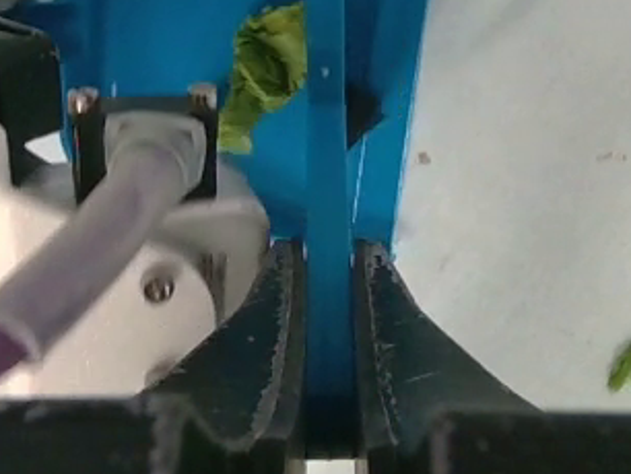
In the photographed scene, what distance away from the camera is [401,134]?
0.835 feet

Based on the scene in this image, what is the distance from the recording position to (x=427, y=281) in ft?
0.91

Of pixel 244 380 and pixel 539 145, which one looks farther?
pixel 539 145

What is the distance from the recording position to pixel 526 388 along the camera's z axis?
280 mm

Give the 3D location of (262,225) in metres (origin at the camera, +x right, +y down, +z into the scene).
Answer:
(-0.009, -0.002, 0.145)

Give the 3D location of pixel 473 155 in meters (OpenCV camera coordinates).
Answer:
(0.050, -0.026, 0.255)

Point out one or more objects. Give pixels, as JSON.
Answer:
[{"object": "thin blue brush", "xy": [322, 40]}]

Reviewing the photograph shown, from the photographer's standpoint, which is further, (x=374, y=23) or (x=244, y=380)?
(x=374, y=23)

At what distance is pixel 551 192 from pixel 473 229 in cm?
2.9

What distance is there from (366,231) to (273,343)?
0.596 feet

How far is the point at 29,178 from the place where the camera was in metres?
0.15

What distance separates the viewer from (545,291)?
10.36 inches

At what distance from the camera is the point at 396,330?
10.0cm

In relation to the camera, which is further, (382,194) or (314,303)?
(382,194)

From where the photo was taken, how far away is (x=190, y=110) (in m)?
0.14

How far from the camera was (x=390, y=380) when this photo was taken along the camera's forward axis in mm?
85

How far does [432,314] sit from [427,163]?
0.180 ft

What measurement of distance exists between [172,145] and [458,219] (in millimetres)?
156
